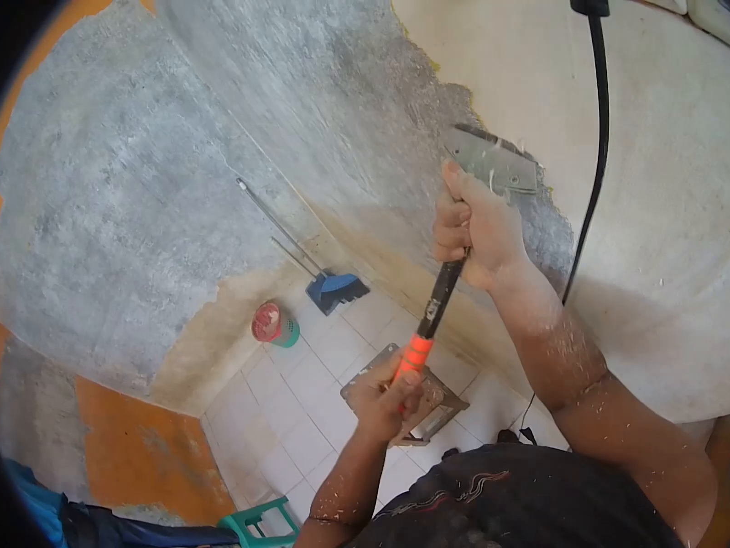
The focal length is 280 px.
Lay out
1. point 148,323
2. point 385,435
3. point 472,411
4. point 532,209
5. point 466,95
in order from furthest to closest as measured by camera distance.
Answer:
point 148,323 → point 472,411 → point 385,435 → point 532,209 → point 466,95

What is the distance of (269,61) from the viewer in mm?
389

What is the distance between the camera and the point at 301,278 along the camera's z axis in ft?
6.364

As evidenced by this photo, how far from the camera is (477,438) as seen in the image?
3.702 ft

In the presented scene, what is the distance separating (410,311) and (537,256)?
138.1 centimetres

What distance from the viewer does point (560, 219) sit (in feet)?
0.720

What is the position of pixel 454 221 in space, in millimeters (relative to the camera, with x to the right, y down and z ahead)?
(75, -45, 227)

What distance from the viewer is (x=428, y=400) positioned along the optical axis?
86.2 cm

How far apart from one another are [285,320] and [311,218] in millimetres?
699

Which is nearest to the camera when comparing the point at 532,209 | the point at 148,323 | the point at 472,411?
the point at 532,209

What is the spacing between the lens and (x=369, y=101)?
31.5 centimetres

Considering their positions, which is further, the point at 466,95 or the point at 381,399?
the point at 381,399

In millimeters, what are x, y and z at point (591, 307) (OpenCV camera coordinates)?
(280, 40, 265)

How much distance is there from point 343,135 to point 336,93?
0.116 metres

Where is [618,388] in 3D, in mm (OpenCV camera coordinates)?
(279, 127, 196)

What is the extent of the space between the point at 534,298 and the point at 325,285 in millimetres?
1710

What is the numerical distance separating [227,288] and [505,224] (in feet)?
5.764

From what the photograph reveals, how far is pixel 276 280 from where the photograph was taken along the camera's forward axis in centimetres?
182.7

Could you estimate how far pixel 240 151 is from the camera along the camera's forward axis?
4.135ft

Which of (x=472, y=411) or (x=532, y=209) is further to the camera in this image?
(x=472, y=411)

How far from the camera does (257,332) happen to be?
1.835 m

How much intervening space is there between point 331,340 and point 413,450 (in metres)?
0.858

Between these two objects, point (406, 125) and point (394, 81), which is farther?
point (406, 125)
